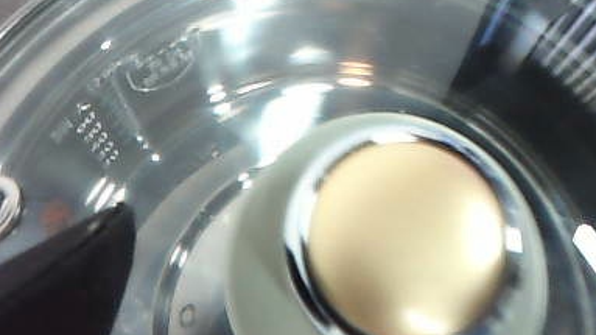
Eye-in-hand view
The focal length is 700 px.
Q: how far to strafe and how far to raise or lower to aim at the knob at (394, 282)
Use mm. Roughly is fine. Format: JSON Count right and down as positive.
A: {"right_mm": 4, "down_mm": 10}
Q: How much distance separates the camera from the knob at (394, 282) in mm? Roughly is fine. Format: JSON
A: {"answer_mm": 131}
